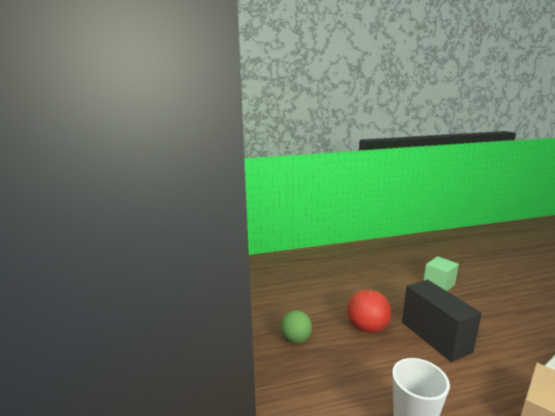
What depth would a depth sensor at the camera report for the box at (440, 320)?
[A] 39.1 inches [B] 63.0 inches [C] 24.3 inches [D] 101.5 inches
C
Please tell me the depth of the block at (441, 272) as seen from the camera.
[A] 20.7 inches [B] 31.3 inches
B
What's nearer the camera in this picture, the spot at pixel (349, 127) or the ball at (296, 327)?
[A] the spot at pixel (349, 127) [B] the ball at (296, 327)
B
